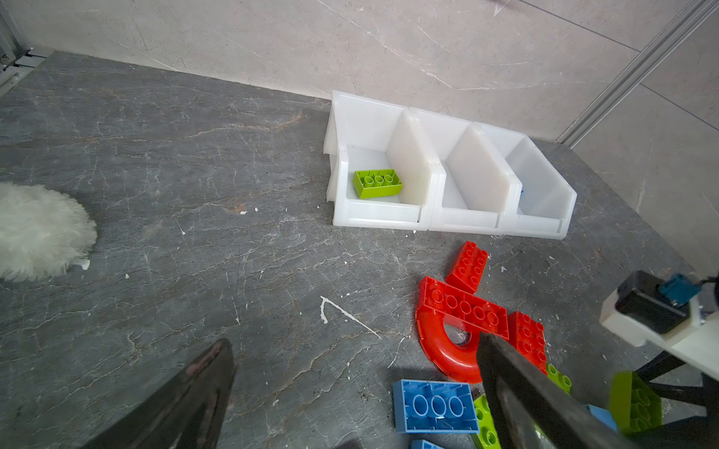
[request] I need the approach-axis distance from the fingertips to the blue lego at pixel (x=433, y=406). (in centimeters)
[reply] around 5.8 cm
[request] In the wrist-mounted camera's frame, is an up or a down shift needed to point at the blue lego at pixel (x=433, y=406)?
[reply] down
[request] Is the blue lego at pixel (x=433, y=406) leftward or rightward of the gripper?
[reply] right
